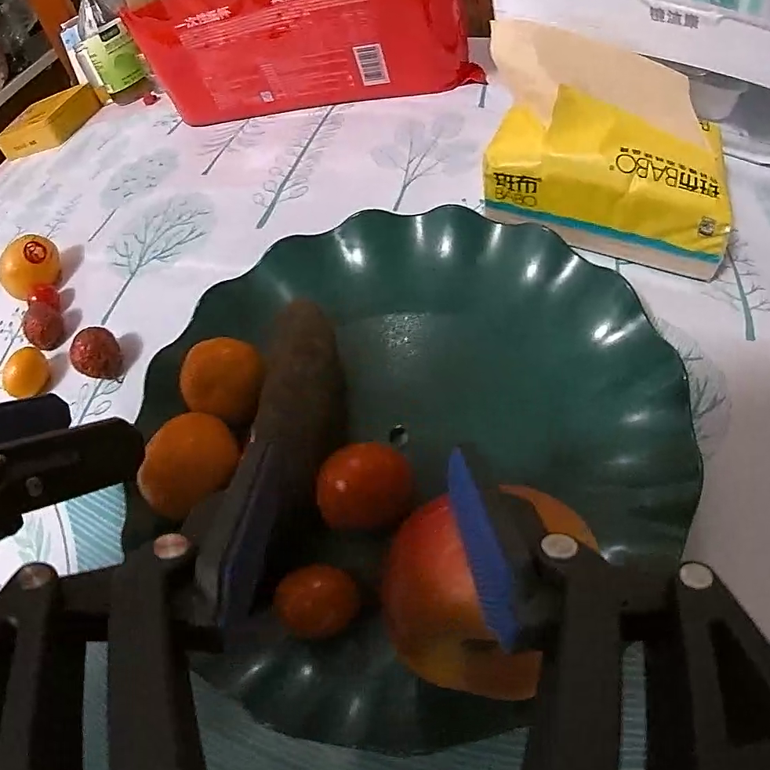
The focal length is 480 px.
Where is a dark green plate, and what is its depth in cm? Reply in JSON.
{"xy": [476, 329], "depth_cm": 21.8}
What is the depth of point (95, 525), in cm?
20.4
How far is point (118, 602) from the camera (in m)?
0.060
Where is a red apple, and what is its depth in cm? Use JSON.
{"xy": [441, 637], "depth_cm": 10.9}
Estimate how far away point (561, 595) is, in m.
0.061
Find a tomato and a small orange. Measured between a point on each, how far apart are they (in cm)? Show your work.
Tomato: pixel (362, 481), depth ≈ 15.7 cm
Small orange: pixel (193, 453), depth ≈ 16.7 cm
Difference across the image ≈ 6.4 cm
Depth difference = 16.7 - 15.7 = 1.0 cm
Total distance = √(difference across the image² + depth difference²) = √(6.4² + 1.0²) = 6.5 cm
